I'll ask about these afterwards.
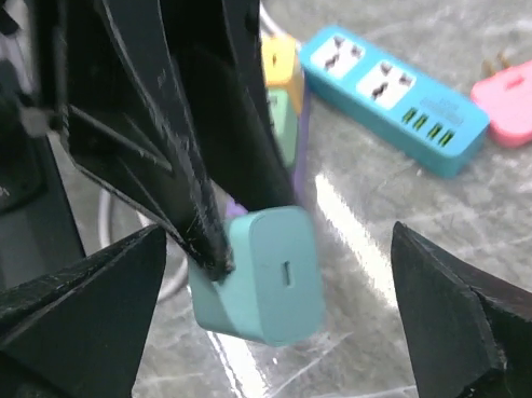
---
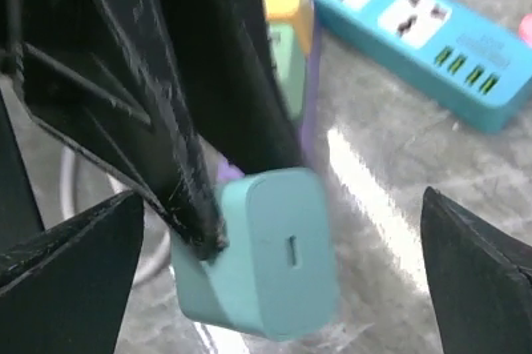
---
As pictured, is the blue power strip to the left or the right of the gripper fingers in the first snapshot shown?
right
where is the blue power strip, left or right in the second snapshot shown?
right
